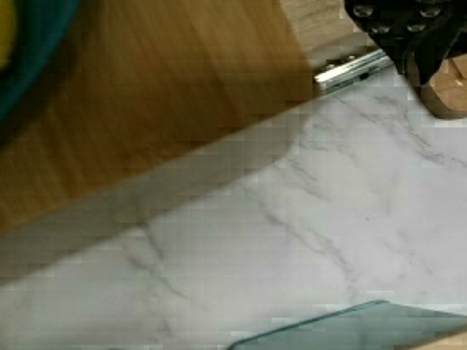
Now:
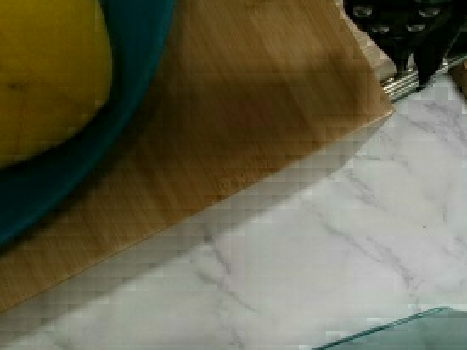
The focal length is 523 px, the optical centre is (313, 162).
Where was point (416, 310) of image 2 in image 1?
[353, 302]
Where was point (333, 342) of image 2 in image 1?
[265, 332]
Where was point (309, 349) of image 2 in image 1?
[241, 337]
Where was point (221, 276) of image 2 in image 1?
[153, 262]
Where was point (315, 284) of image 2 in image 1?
[251, 273]
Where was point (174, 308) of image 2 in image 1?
[101, 292]
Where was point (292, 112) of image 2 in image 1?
[215, 89]
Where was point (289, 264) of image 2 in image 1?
[225, 251]
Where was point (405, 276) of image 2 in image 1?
[344, 268]
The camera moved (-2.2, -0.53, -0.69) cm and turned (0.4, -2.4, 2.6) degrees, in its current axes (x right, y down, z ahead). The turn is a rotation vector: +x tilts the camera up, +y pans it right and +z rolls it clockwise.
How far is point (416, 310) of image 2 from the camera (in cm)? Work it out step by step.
Match in image 1: (353, 302)
Lens distortion: small
With the camera's turn undone = (353, 302) rotated by (-0.4, 2.4, -2.6) degrees = (382, 304)
Disparity in x = 382 - 416 = -34 px
Pixels from centre = 382 - 313 = 69 px
Depth = (focal length * move right - pixels from centre * move ahead) / disparity = (523 * (-2.2) - 69 * (-0.69)) / (-34) = (-1150.6 - (-47.61)) / (-34) = -1102.99 / (-34) = 32.4 cm
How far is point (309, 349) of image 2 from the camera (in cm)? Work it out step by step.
Match in image 1: (241, 337)
Lens distortion: small
With the camera's turn undone = (241, 337) rotated by (-0.4, 2.4, -2.6) degrees = (271, 343)
Disparity in x = 271 - 309 = -38 px
Pixels from centre = 271 - 313 = -42 px
Depth = (focal length * move right - pixels from centre * move ahead) / disparity = (523 * (-2.2) - (-42) * (-0.69)) / (-38) = (-1150.6 - 28.98) / (-38) = -1179.58 / (-38) = 31.0 cm
